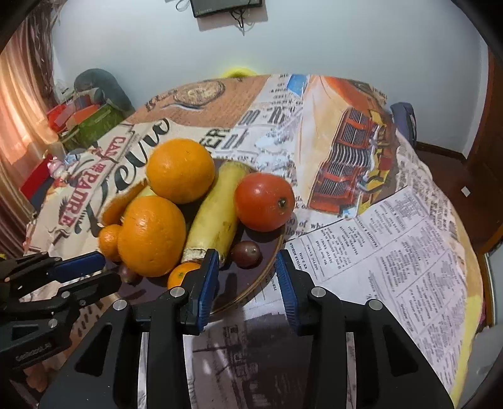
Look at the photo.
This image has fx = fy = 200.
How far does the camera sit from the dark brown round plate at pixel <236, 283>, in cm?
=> 14.0 centimeters
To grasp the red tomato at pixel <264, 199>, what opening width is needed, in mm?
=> 47 millimeters
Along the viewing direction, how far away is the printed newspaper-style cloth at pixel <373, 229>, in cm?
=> 15.8 centimeters
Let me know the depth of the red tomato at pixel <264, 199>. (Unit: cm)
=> 13.9 centimeters
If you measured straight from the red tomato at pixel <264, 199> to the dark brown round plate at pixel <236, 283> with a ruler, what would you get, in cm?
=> 6.6 centimeters
